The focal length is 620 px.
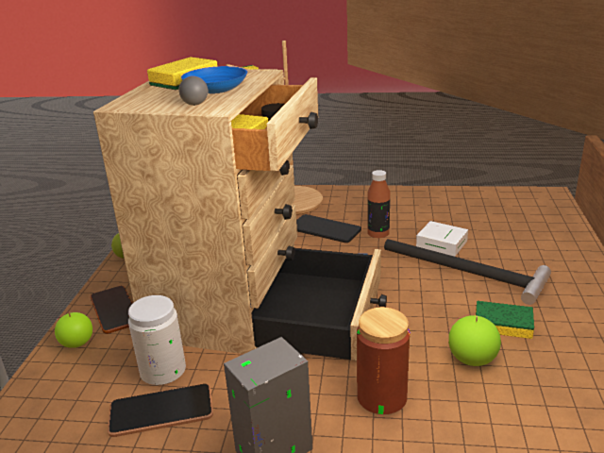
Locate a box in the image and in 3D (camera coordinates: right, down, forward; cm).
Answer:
[442, 238], at (30.3, 2.5, 132.9)

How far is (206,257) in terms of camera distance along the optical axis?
0.988 m

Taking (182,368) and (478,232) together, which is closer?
(182,368)

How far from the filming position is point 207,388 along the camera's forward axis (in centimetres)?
98.2

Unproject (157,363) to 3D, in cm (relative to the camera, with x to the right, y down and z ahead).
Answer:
(-23.0, 21.8, 97.8)

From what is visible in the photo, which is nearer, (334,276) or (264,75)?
(264,75)

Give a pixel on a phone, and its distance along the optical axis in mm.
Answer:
(112, 309), 1191 mm

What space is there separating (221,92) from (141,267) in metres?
0.320

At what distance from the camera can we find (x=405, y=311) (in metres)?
1.151

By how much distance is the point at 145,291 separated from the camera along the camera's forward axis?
105.6 cm

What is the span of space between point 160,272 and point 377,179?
1.787 ft

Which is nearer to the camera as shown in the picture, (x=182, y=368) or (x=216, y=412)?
(x=216, y=412)

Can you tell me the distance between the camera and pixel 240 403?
79.4 centimetres

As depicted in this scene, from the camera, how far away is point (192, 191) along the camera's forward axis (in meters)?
0.936

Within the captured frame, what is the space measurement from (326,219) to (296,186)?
7.98 inches

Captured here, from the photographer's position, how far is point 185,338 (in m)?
1.084

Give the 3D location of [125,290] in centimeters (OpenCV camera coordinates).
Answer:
(-35.7, 12.9, 125.0)

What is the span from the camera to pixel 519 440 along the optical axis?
86.9cm

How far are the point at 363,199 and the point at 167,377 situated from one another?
0.770 meters

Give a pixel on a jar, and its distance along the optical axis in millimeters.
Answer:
(157, 340), 958 millimeters

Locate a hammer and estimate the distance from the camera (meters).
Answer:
[478,269], 1.234 meters
